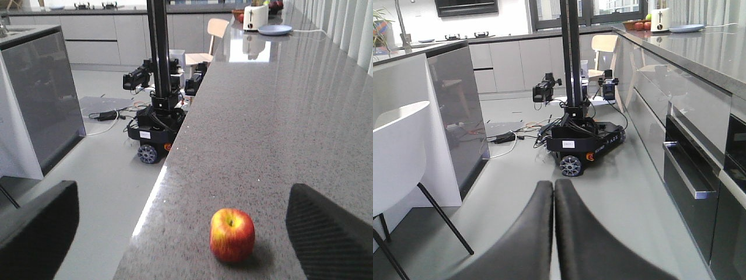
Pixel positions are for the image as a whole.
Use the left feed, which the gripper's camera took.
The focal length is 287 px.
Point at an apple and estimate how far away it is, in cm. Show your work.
Position in the image: (232, 235)
Opposite edges: (209, 235), (255, 235)
Span in pixels = 255 − 209 = 46 px
Real span ≈ 6.5 cm
Depth = focal length × real span / span in pixels = 287 × 6.5 / 46 = 40.6 cm
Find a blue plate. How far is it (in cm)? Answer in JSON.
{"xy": [274, 29], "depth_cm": 204.1}
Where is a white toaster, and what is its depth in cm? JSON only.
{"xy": [255, 16], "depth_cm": 205.1}
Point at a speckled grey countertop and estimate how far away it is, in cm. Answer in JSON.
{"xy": [262, 116], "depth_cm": 87.8}
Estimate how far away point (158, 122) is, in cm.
214.3
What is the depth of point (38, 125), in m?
2.015
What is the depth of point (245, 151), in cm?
71.1
